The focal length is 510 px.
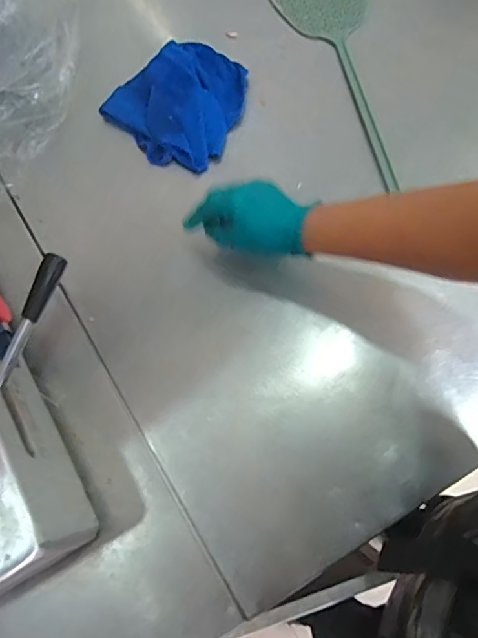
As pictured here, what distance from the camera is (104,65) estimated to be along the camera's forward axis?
77.8 cm

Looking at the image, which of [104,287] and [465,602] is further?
[104,287]

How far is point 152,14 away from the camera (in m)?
0.762

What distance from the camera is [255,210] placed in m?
0.546

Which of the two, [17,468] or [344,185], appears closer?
[17,468]

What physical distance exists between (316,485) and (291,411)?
0.090 metres

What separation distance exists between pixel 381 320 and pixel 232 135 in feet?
1.073

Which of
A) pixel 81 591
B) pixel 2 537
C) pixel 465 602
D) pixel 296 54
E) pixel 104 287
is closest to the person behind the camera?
pixel 465 602

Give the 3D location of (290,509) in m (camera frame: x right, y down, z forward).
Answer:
(0.061, 0.221, 0.594)

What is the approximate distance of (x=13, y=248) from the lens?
0.683m

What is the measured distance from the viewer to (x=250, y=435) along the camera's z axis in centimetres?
62.0

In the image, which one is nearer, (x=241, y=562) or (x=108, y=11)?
(x=241, y=562)

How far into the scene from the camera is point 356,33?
772mm

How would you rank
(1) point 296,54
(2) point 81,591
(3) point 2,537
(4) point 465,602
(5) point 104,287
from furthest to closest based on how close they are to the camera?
(1) point 296,54
(5) point 104,287
(2) point 81,591
(3) point 2,537
(4) point 465,602

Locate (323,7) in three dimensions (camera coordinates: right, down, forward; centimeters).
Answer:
(12.4, -45.8, 76.4)

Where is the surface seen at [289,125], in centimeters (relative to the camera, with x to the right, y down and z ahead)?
(7.1, -26.9, 72.2)

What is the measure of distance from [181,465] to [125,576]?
0.135 m

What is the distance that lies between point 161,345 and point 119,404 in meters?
0.087

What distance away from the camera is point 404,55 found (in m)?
0.775

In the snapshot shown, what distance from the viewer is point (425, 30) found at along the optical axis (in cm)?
77.2

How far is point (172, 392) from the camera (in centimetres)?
63.0

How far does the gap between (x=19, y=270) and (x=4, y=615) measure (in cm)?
40.9

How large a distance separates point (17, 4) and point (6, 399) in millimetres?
480
